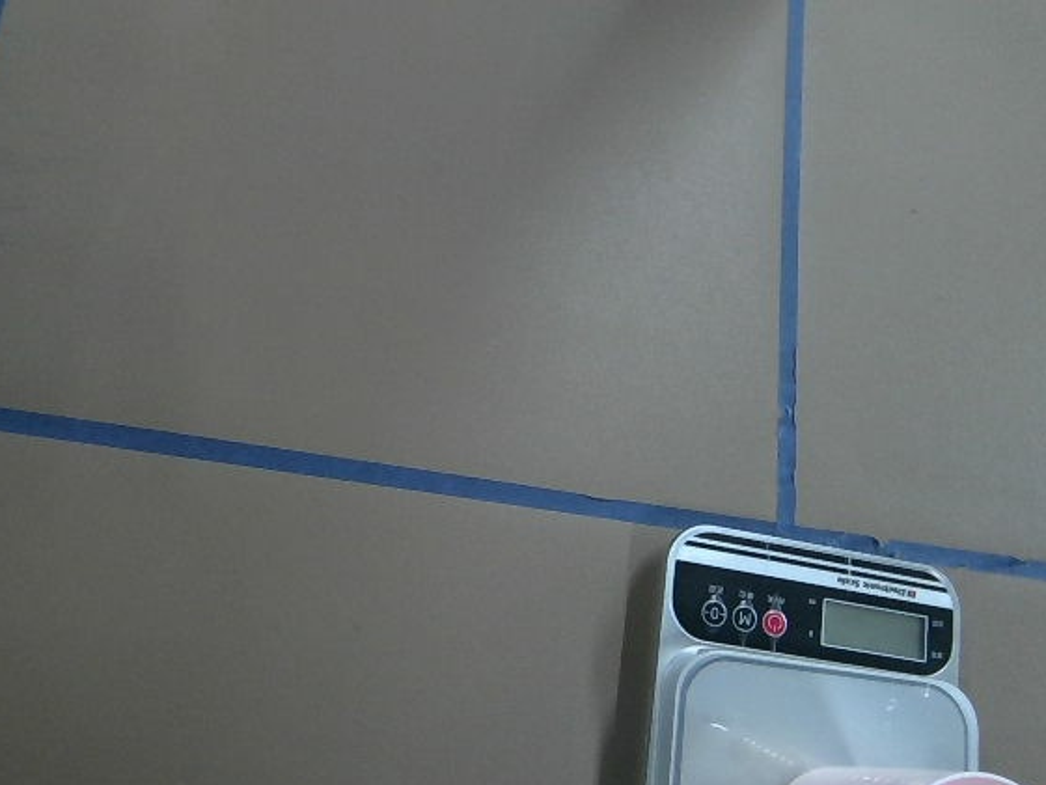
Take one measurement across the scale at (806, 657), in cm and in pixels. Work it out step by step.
Physical size ≈ 14.6 cm
Edges: (654, 708), (975, 740)
Apparent size = sqrt((975 - 654)^2 + (740 - 708)^2) = 323 px
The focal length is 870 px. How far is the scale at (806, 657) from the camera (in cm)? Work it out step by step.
Depth = focal length * physical size / apparent size = 870 * 14.6 / 323 = 39.3 cm
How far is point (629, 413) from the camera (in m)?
0.416
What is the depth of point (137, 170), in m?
0.391
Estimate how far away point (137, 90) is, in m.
0.398
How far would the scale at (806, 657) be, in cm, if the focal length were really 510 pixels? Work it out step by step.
Depth = focal length * physical size / apparent size = 510 * 14.6 / 323 = 23.1 cm
